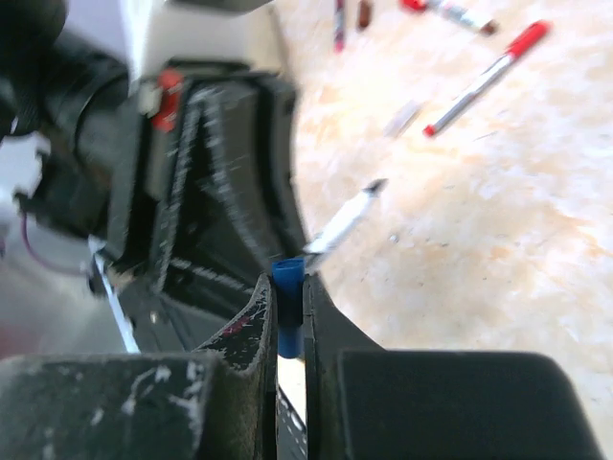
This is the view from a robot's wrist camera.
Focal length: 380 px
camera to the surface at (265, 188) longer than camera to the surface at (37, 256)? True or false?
false

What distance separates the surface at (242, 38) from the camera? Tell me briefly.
The surface at (242, 38) lies at roughly 15.5 centimeters from the camera.

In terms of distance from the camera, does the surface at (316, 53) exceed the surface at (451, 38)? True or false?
true

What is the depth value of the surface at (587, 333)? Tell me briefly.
From where the picture was taken, the surface at (587, 333) is about 24.4 centimeters away.

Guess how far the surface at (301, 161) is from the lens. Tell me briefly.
The surface at (301, 161) has a depth from the camera of 42.0 centimeters.

